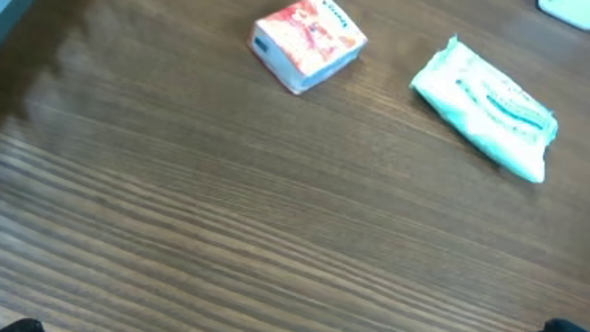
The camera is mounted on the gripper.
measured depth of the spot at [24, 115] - 11.1in
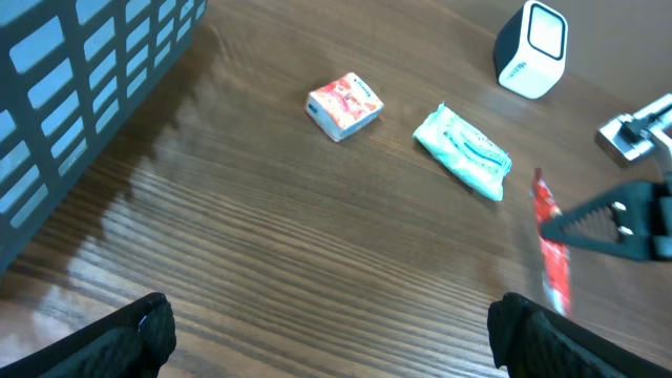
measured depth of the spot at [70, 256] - 8.9in
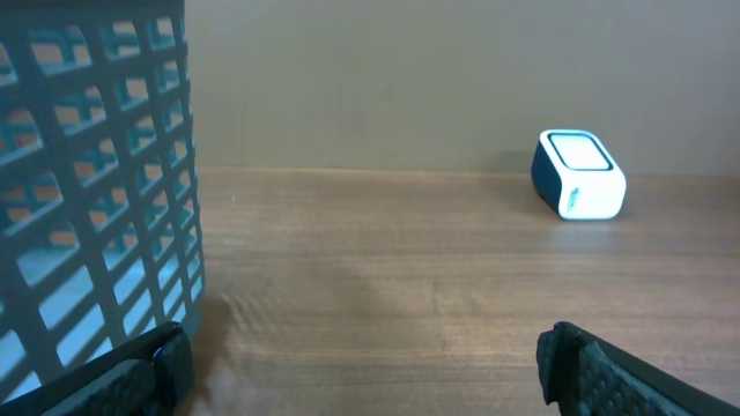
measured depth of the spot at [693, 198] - 22.6in
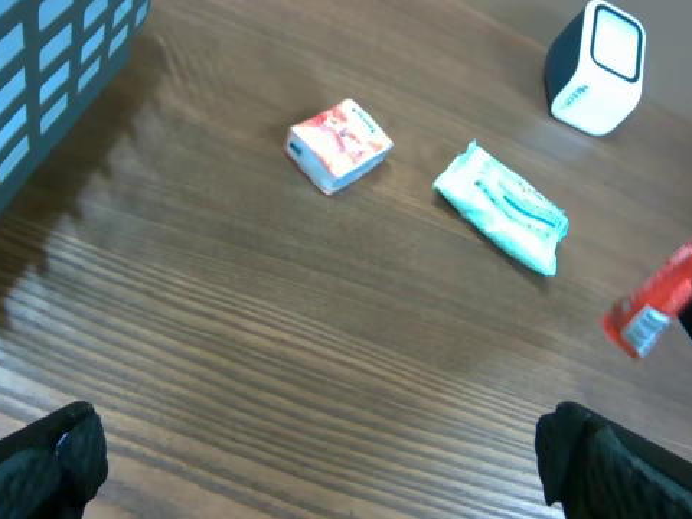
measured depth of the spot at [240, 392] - 10.4in
